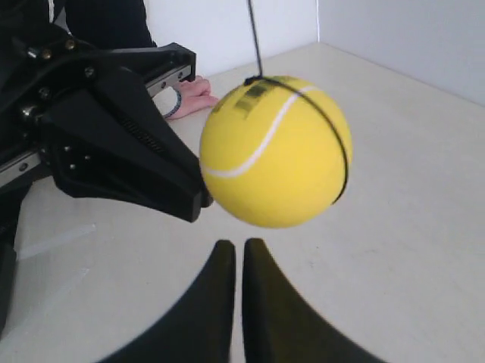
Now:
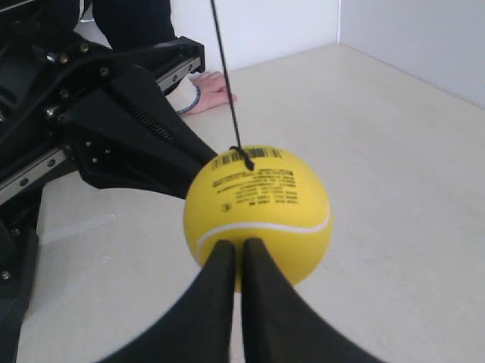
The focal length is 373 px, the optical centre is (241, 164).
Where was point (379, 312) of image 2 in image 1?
[369, 308]
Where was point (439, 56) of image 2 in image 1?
[418, 47]
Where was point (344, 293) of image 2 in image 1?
[332, 290]
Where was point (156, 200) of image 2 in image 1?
[138, 208]
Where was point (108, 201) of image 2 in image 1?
[89, 212]
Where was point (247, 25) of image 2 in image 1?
[226, 28]
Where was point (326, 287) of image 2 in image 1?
[313, 286]
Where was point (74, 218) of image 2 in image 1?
[53, 231]
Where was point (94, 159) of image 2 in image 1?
moved
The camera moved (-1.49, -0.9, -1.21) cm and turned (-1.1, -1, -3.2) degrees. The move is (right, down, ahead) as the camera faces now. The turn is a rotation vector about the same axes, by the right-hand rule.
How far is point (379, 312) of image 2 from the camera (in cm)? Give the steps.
Match in image 1: (369, 308)
Lens distortion: small
Without the rotation = (369, 308) rotated by (1.1, 1, 3.2) degrees = (367, 308)
Disparity in x = 367 - 379 = -12 px
Pixels from centre = 367 - 241 = 126 px
Depth = (focal length × move right - pixels from centre × move ahead) / disparity = (373 × (-1.49) - 126 × (-1.21)) / (-12) = (-555.77 - (-152.46)) / (-12) = -403.31 / (-12) = 33.6 cm
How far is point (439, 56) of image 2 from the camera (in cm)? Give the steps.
Match in image 1: (418, 47)
Lens distortion: small
Without the rotation = (418, 47) rotated by (1.1, 1, 3.2) degrees = (434, 48)
Disparity in y = 48 - 56 = -8 px, too small to triangulate
Estimated depth ≈ 67.5 cm
